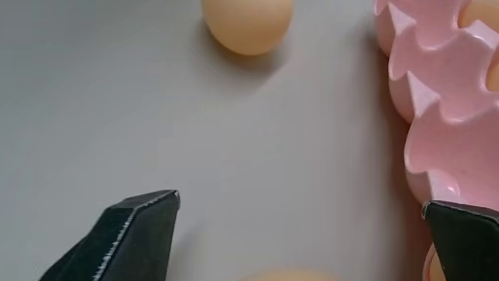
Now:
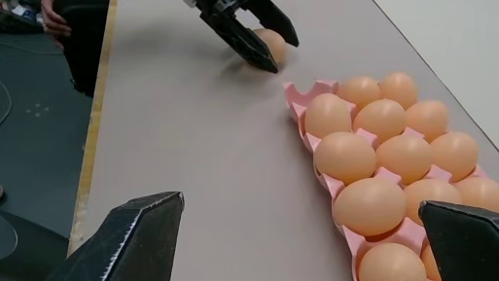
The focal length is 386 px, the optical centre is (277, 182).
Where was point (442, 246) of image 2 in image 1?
on the gripper
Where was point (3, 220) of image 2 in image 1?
out of view
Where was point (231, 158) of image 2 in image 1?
[252, 84]
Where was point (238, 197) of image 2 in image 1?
[245, 166]
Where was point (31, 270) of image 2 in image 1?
out of view
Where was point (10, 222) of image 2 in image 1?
out of view
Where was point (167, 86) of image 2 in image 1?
out of view
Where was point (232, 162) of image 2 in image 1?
[252, 92]
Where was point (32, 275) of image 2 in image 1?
out of view
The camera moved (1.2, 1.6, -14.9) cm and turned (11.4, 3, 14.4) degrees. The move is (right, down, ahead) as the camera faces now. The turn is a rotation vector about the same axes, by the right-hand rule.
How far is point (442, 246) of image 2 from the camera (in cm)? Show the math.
In image 1: it moves with the camera, so can't triangulate
Depth by eye ≈ 9.2 cm
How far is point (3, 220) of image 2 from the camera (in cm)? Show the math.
In image 1: out of view, so can't triangulate
Depth by eye ≈ 40.0 cm
